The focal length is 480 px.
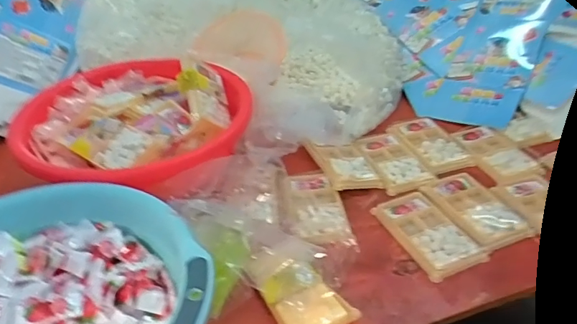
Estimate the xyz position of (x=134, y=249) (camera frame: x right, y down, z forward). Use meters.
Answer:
(-0.166, 0.094, 0.517)

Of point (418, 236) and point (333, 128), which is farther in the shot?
point (333, 128)

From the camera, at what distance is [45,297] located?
1.555 feet

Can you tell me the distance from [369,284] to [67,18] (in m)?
0.76

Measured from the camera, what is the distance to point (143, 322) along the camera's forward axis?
0.46 meters

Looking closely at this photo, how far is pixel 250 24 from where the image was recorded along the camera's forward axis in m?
0.87

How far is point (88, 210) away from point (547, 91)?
714 mm

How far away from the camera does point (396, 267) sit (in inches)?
22.36

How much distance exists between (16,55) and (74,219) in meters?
0.46

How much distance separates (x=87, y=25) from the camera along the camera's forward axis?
0.89 meters

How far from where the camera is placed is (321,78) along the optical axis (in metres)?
0.84

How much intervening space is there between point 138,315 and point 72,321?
59 mm

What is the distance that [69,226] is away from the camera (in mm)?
541

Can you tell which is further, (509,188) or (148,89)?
(148,89)

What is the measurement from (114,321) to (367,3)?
80.5cm

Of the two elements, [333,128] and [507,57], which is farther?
[507,57]

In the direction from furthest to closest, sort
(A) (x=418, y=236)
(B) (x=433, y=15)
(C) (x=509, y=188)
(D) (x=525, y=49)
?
(B) (x=433, y=15)
(D) (x=525, y=49)
(C) (x=509, y=188)
(A) (x=418, y=236)

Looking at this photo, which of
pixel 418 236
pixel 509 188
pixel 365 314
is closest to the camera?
pixel 365 314

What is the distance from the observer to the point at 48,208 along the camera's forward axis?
1.745 ft

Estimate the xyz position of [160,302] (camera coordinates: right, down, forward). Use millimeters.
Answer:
(-126, 139, 471)

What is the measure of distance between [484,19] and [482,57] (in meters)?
0.08

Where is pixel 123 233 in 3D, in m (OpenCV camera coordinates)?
(-0.184, 0.079, 0.531)

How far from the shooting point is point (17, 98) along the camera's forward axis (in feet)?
2.76
